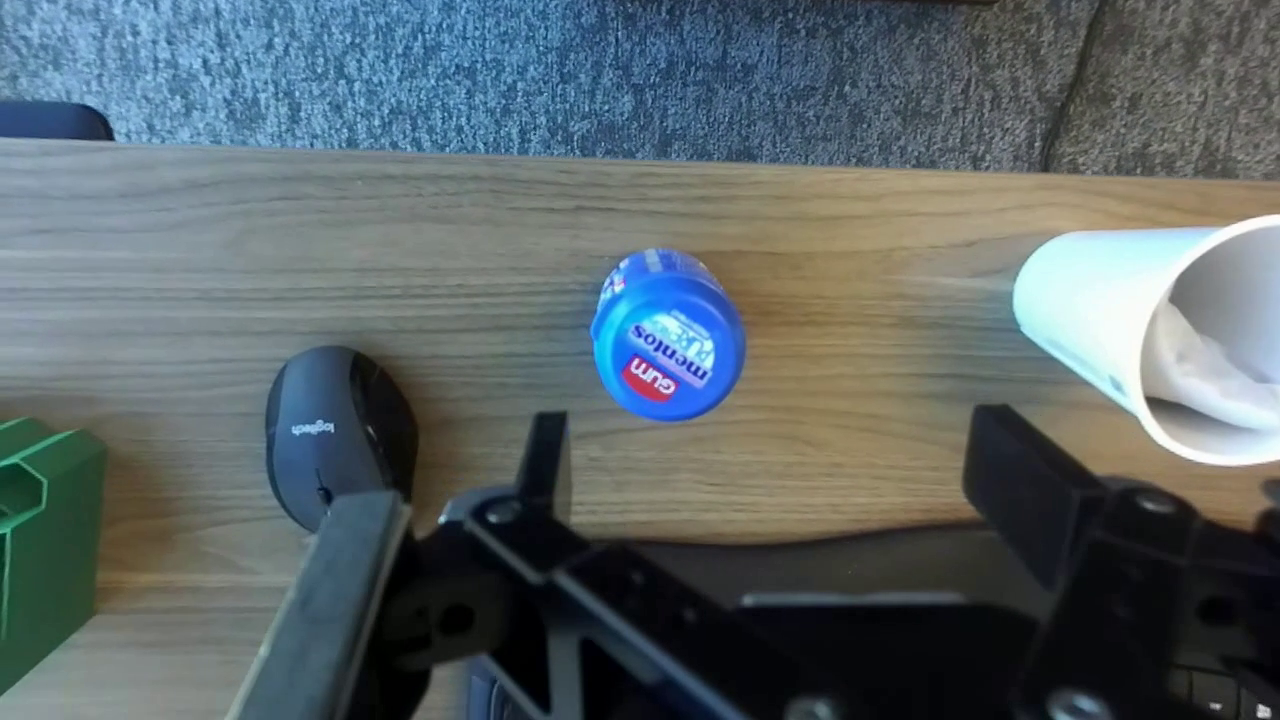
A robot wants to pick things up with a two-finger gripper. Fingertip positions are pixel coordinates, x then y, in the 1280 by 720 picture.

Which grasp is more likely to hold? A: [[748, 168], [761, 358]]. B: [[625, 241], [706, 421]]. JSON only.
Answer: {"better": "B", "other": "slips"}

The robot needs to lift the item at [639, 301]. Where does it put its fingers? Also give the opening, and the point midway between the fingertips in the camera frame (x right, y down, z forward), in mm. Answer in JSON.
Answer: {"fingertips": [[570, 350], [765, 319]], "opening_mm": 77, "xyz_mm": [11, -10, 286]}

